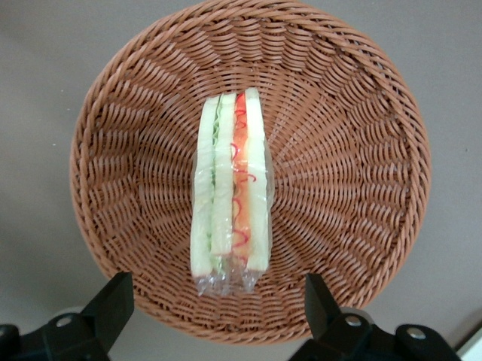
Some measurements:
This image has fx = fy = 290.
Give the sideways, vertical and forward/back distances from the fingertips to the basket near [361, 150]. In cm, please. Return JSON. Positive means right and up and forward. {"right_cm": 12.2, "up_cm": 6.5, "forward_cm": 11.8}
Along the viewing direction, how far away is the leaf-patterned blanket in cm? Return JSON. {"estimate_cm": null}
